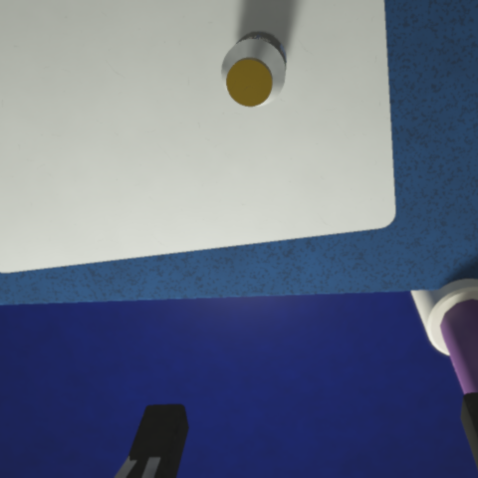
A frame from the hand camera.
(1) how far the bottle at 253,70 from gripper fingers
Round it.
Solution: Approximately 27 centimetres.
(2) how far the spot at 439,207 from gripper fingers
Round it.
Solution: Approximately 44 centimetres.
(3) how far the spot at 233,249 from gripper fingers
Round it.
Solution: Approximately 43 centimetres.
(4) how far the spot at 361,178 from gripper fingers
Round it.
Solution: Approximately 41 centimetres.
